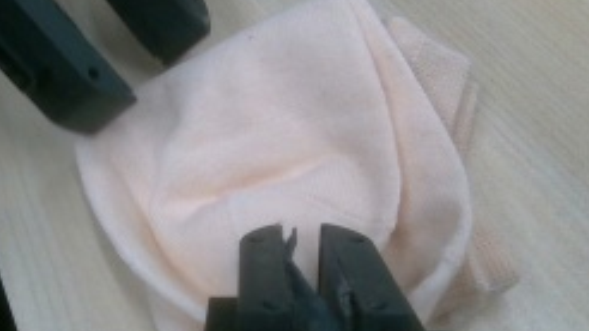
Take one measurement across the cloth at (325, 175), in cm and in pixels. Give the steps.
True size ≈ 10.1 cm
Edges: (126, 259), (471, 115)
Apparent size = √((471 - 126)² + (259 - 115)²) = 374 px
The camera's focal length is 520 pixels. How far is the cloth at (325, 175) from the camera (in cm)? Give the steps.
Depth = focal length · true size / apparent size = 520 · 10.1 / 374 = 14.0 cm
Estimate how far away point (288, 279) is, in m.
0.080
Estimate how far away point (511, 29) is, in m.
0.154
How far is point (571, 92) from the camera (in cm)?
14.3
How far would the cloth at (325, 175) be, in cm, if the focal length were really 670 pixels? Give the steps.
Depth = focal length · true size / apparent size = 670 · 10.1 / 374 = 18.1 cm
